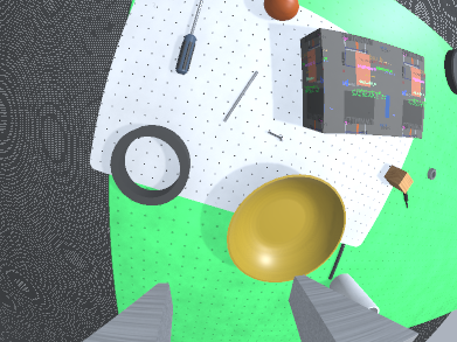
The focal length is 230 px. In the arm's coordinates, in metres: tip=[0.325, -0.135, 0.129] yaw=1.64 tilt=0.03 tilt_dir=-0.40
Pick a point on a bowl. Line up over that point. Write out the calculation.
Bowl: at (286, 228)
Going straight down, the gripper lands at: (215, 161)
Offset right in the picture ≈ 0.103 m
Offset up in the picture ≈ -0.099 m
Picture right, in the arm's axes = (cos(yaw), sin(yaw)) = (cos(1.64), sin(1.64)) = (-0.069, 0.998)
Picture up, in the arm's axes = (-sin(yaw), cos(yaw)) = (-0.998, -0.069)
Move = offset right × picture right + offset up × picture up = 0.103 × (-0.069, 0.998) + (-0.099) × (-0.998, -0.069) = (0.092, 0.110) m
New position = tip + move = (0.325, -0.135) + (0.092, 0.110) = (0.417, -0.025) m
Distance to move = √(0.092² + 0.110²) = 0.143 m
Lined up to begin with (within 0.02 m)? 0.143 ≥ 0.02, so no
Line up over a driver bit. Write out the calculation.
Driver bit: at (241, 96)
Going straight down, the gripper lands at: (215, 161)
Offset right in the picture ≈ 0.032 m
Offset up in the picture ≈ 0.082 m
Picture right, in the arm's axes = (cos(yaw), sin(yaw)) = (cos(1.64), sin(1.64)) = (-0.069, 0.998)
Picture up, in the arm's axes = (-sin(yaw), cos(yaw)) = (-0.998, -0.069)
Move = offset right × picture right + offset up × picture up = 0.032 × (-0.069, 0.998) + 0.082 × (-0.998, -0.069) = (-0.084, 0.026) m
New position = tip + move = (0.325, -0.135) + (-0.084, 0.026) = (0.241, -0.109) m
Distance to move = √((-0.084)² + 0.026²) = 0.088 m
Lined up to begin with (within 0.02 m)? 0.088 ≥ 0.02, so no
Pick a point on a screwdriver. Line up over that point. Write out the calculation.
Screwdriver: at (189, 42)
Going straight down, the gripper lands at: (215, 161)
Offset right in the picture ≈ -0.027 m
Offset up in the picture ≈ 0.146 m
Picture right, in the arm's axes = (cos(yaw), sin(yaw)) = (cos(1.64), sin(1.64)) = (-0.069, 0.998)
Picture up, in the arm's axes = (-sin(yaw), cos(yaw)) = (-0.998, -0.069)
Move = offset right × picture right + offset up × picture up = -0.027 × (-0.069, 0.998) + 0.146 × (-0.998, -0.069) = (-0.144, -0.037) m
New position = tip + move = (0.325, -0.135) + (-0.144, -0.037) = (0.181, -0.172) m
Distance to move = √((-0.144)² + (-0.037)²) = 0.149 m
Lined up to begin with (within 0.02 m)? 0.149 ≥ 0.02, so no
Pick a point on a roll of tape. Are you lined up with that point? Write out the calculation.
Roll of tape: at (133, 187)
Going straight down, the gripper lands at: (215, 161)
Offset right in the picture ≈ -0.106 m
Offset up in the picture ≈ -0.027 m
Picture right, in the arm's axes = (cos(yaw), sin(yaw)) = (cos(1.64), sin(1.64)) = (-0.069, 0.998)
Picture up, in the arm's axes = (-sin(yaw), cos(yaw)) = (-0.998, -0.069)
Move = offset right × picture right + offset up × picture up = -0.106 × (-0.069, 0.998) + (-0.027) × (-0.998, -0.069) = (0.034, -0.104) m
New position = tip + move = (0.325, -0.135) + (0.034, -0.104) = (0.359, -0.239) m
Distance to move = √(0.034² + (-0.104)²) = 0.109 m
Lined up (within 0.02 m)? 0.109 ≥ 0.02, so no
